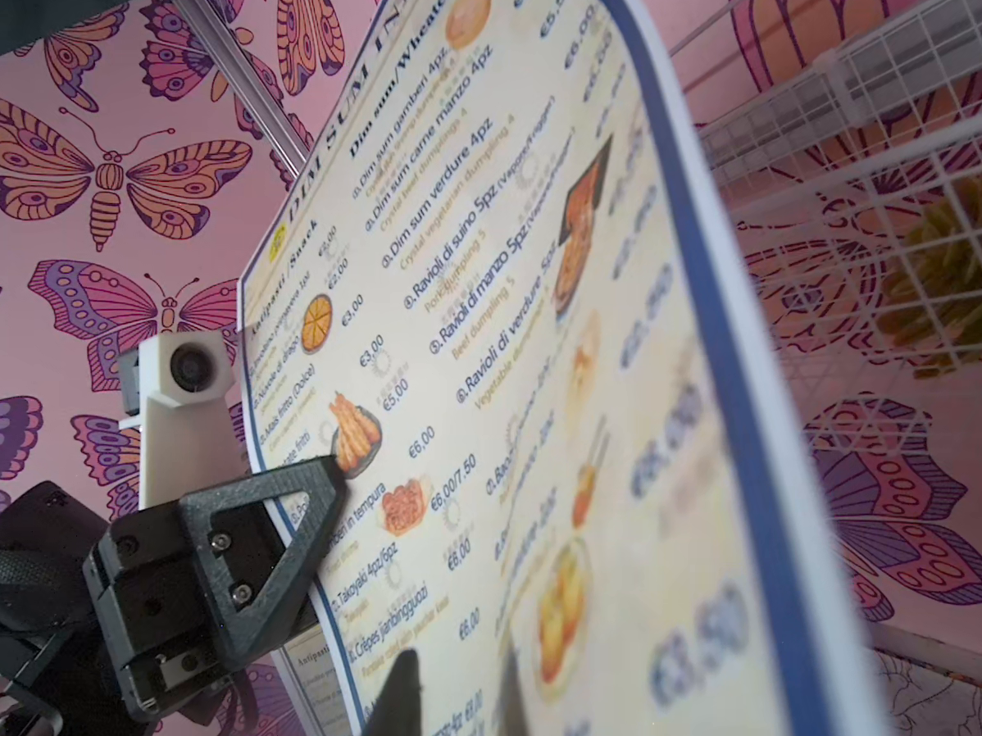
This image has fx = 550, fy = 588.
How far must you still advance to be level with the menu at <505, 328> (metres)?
about 0.070 metres
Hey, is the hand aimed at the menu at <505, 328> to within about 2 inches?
yep
